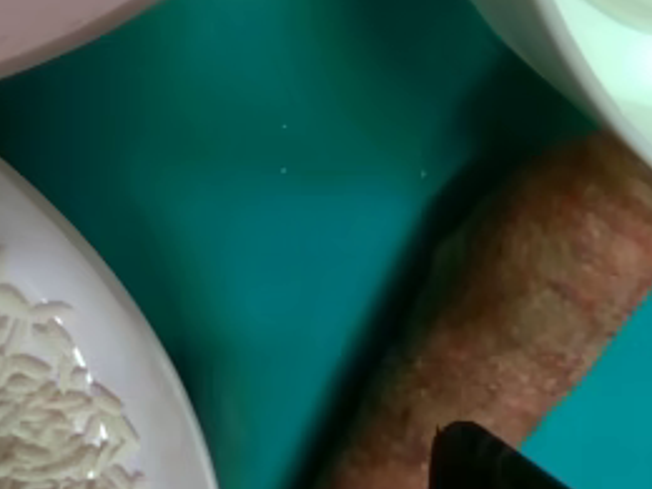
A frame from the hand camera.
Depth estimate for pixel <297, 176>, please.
Approximately 13.0 centimetres.
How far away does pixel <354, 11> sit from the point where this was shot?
Maybe 12.4 centimetres.
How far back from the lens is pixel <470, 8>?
Pixel <470, 8> sits about 12.9 centimetres away.
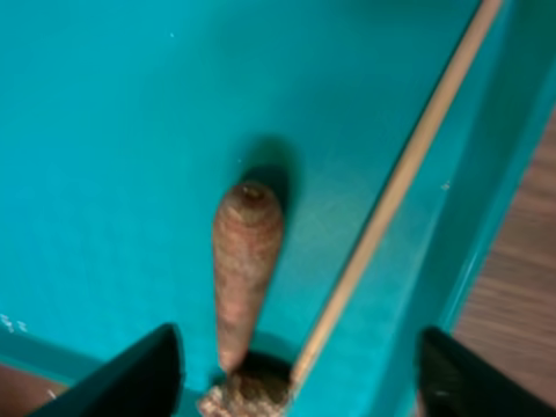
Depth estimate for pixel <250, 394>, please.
Approximately 18.3 centimetres.
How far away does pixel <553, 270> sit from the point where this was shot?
Maybe 13.5 centimetres.
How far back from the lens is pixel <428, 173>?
Pixel <428, 173> sits about 12.9 centimetres away.
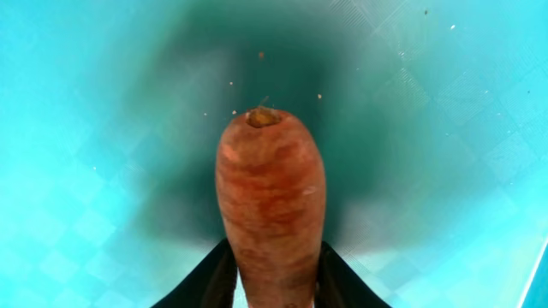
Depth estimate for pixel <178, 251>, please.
Approximately 9.8 centimetres.
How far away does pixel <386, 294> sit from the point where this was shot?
Maybe 10.2 centimetres.
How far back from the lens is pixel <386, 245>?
Pixel <386, 245> sits about 9.4 centimetres away.
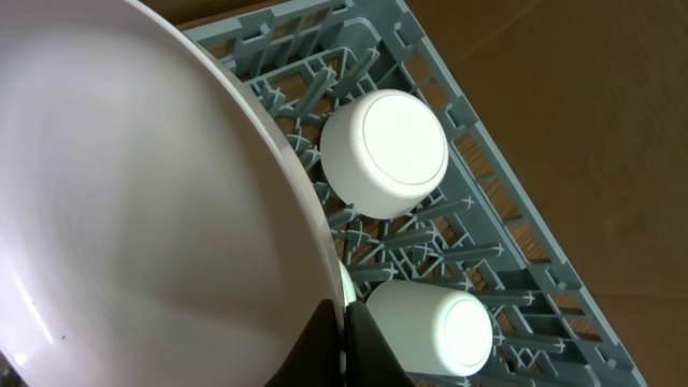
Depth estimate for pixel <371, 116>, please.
Approximately 28.7 centimetres.
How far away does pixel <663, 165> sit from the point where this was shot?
Maybe 36.3 centimetres.
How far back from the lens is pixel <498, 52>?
Pixel <498, 52> sits about 42.9 centimetres away.
